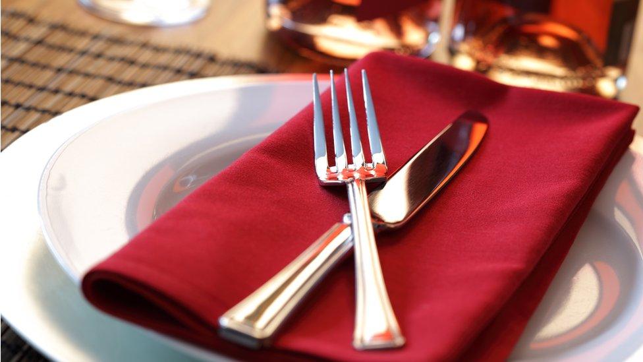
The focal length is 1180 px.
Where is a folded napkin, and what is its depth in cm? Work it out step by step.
Position in the image: (422, 262)
Edges: (90, 298), (628, 144)
Apparent size = √((628 − 90)² + (298 − 144)²) = 560 px
Actual size ≈ 25.1 cm
Distance from the camera = focal length × actual size / apparent size = 1180 × 25.1 / 560 = 52.9 cm
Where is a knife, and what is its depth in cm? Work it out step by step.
Position in the image: (339, 237)
Edges: (226, 338), (485, 119)
Apparent size = √((485 − 226)² + (338 − 119)²) = 339 px
Actual size ≈ 15.0 cm
Distance from the camera = focal length × actual size / apparent size = 1180 × 15.0 / 339 = 52.2 cm
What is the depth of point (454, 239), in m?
0.54
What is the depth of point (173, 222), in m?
0.50
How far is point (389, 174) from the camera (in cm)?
58.1
